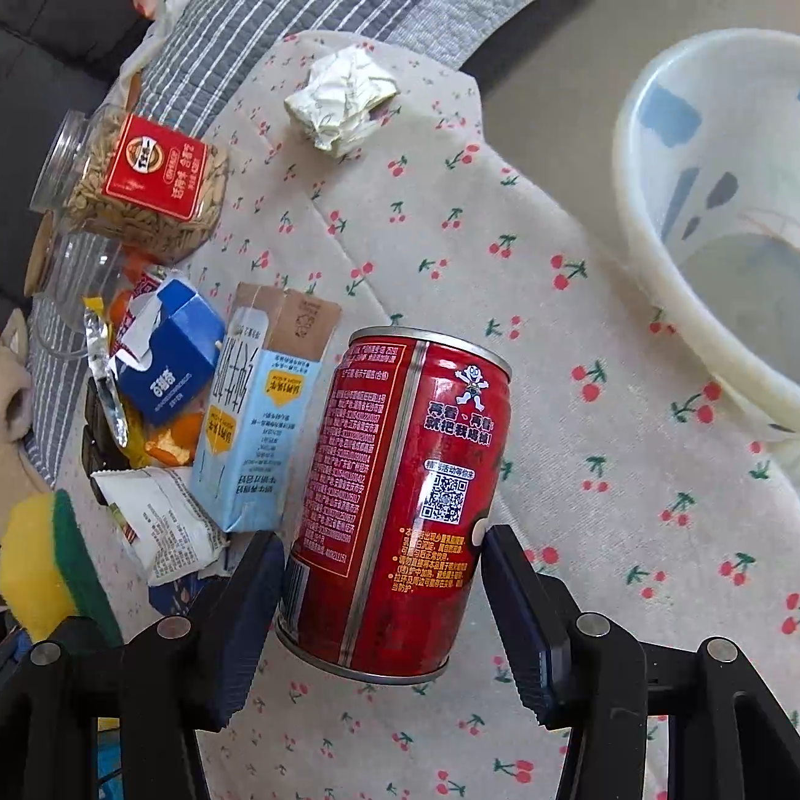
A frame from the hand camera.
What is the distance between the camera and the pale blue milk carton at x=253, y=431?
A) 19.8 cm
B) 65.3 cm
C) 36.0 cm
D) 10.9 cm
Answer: A
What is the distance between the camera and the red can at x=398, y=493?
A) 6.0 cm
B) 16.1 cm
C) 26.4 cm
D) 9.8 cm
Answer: D
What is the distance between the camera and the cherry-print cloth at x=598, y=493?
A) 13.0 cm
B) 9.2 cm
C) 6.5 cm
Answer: A
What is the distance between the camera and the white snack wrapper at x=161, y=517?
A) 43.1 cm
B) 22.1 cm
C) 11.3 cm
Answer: B
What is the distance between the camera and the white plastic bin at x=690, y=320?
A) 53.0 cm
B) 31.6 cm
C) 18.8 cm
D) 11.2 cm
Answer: D
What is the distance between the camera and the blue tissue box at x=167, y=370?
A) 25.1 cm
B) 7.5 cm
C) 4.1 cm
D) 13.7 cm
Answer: A
